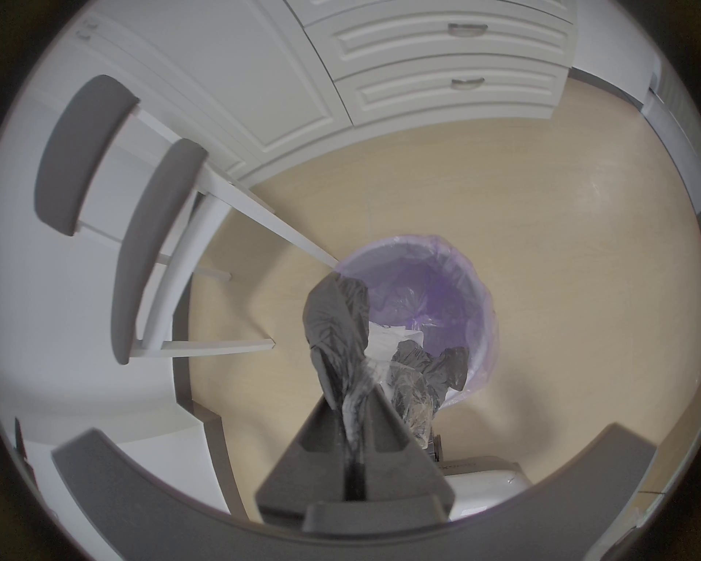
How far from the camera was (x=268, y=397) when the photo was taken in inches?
21.67

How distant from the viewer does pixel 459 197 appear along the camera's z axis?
0.46 meters

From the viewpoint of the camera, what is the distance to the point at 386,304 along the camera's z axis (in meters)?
0.34

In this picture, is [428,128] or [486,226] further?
[428,128]

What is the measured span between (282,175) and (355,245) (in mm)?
514

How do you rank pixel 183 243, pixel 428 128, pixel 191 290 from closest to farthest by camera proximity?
pixel 183 243 < pixel 428 128 < pixel 191 290

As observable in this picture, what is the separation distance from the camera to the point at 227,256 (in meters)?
0.76

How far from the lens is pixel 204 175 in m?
0.18

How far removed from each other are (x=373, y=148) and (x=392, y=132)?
0.11 m

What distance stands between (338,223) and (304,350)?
40.0 centimetres

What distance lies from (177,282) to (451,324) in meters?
0.42

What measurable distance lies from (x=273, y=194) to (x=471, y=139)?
0.79 meters

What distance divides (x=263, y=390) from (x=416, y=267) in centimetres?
63.4

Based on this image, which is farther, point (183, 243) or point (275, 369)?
point (275, 369)

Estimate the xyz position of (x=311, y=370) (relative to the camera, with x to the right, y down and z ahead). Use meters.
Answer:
(-0.114, 0.261, 0.516)

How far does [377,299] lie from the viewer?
1.051ft

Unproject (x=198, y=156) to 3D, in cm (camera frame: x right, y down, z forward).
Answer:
(-18.0, -14.8, 16.0)

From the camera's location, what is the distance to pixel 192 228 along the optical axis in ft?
0.69

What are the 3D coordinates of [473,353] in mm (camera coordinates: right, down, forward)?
(145, 85, 191)

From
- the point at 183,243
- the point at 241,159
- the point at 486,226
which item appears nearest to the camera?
the point at 183,243

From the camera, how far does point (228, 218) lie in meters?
0.84

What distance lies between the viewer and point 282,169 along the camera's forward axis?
0.73m

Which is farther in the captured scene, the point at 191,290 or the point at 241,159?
the point at 191,290
